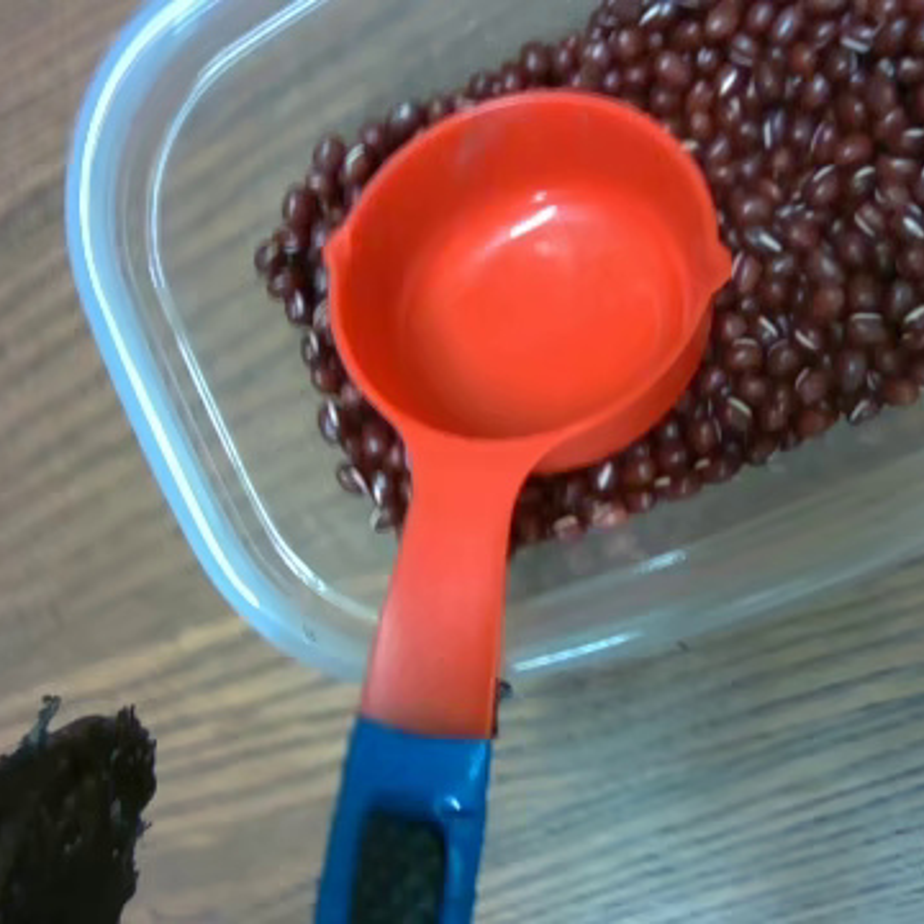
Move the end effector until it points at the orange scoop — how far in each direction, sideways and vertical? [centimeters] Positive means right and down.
[-0.6, -3.8]
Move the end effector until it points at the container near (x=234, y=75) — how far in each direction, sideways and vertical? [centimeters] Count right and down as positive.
[-7.8, -7.2]
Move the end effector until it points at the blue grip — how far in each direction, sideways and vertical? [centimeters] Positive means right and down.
[-2.0, 1.7]
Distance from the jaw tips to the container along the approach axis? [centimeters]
14.3
